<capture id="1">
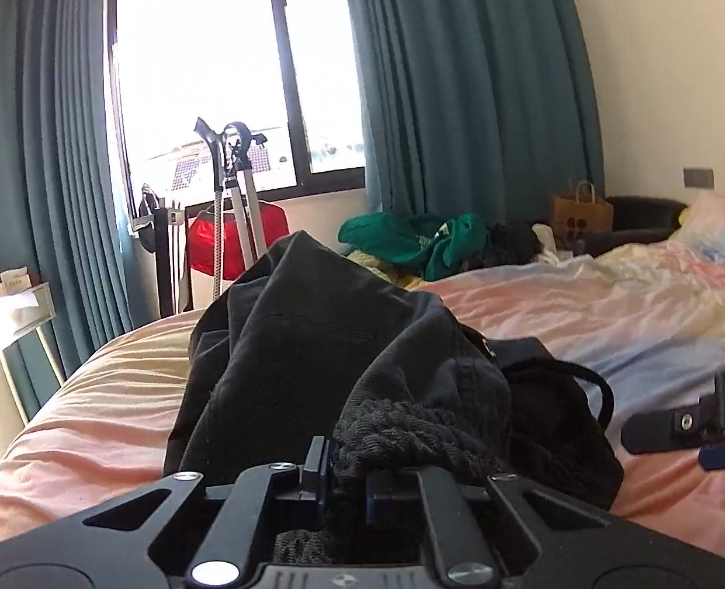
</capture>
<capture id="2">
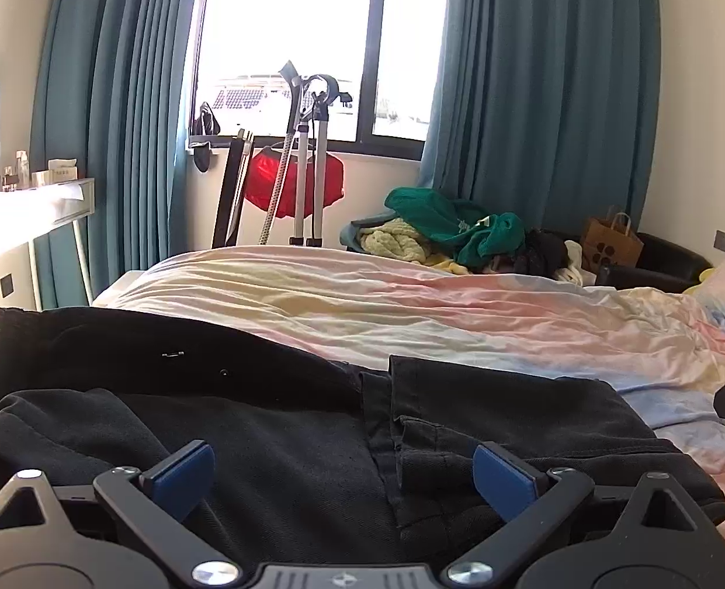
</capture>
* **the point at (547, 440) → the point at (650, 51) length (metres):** 2.53
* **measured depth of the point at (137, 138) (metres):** 1.71
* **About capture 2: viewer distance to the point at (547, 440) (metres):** 0.37
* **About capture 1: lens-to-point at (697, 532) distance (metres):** 0.19
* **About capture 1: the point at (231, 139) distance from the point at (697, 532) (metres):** 1.39
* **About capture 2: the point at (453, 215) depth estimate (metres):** 1.87
